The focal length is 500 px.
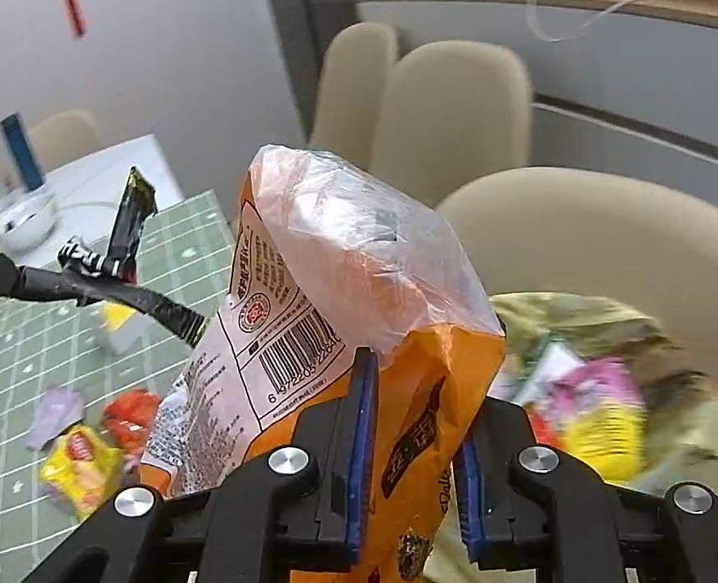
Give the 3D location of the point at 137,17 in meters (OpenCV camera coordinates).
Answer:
(-0.946, -1.089, 1.719)

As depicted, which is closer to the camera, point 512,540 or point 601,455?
point 512,540

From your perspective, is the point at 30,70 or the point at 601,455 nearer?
the point at 601,455

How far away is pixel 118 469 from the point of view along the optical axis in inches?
14.16

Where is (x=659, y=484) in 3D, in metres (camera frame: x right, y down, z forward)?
(0.157, 0.109, 0.223)

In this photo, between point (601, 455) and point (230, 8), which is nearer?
point (601, 455)

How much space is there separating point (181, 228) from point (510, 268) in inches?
19.65

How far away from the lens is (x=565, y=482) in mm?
72

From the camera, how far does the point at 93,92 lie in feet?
5.86

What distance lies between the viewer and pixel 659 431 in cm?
27.0

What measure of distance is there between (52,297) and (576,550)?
0.23 meters

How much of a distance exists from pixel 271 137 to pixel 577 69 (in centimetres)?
173.1

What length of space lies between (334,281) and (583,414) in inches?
10.00

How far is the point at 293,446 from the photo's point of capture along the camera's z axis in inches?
3.30

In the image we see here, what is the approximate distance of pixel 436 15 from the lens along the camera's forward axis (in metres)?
1.01

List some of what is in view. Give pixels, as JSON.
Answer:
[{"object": "orange bag", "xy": [325, 343]}]

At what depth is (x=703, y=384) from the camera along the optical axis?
0.27 m

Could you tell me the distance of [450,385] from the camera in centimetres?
8.5
